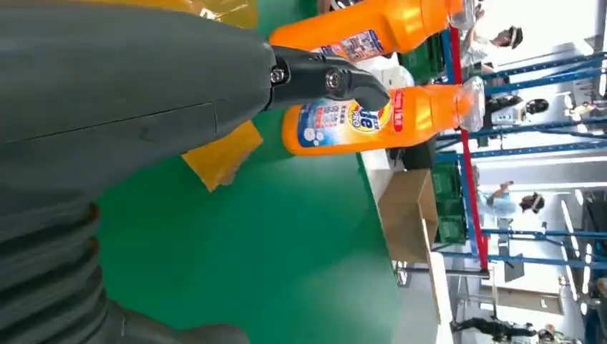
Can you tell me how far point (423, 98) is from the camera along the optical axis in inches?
15.90

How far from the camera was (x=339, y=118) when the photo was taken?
448 mm

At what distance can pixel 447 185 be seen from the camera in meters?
2.587

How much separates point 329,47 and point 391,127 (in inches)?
6.10

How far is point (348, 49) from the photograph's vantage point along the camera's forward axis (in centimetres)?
45.1

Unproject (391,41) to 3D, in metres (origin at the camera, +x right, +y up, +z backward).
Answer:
(0.114, 0.181, -0.418)

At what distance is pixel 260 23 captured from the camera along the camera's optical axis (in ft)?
1.624

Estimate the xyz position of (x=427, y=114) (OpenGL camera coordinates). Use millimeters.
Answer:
(157, 78, -403)

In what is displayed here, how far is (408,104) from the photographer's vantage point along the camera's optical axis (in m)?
0.406

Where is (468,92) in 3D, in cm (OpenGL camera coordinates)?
(20.7, 10.5, -39.5)

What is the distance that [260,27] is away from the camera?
0.491m

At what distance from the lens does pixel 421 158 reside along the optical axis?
0.998 meters

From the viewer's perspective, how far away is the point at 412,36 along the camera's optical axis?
0.403m
